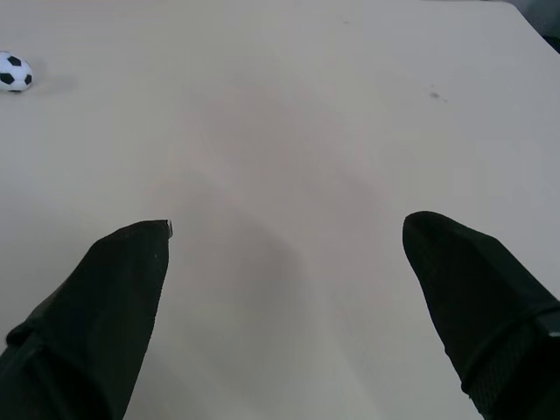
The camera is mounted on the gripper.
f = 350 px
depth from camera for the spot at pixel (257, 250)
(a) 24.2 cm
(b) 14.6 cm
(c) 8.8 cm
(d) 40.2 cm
(b)
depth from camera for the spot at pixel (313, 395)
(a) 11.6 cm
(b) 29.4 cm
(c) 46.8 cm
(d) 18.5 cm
(a)
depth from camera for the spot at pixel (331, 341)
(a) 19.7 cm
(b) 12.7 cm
(b)
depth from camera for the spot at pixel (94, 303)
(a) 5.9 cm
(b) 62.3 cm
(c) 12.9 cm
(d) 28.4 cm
(a)
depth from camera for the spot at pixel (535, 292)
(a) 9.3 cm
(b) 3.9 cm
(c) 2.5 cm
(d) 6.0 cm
(d)
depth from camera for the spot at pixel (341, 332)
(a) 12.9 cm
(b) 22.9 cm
(a)
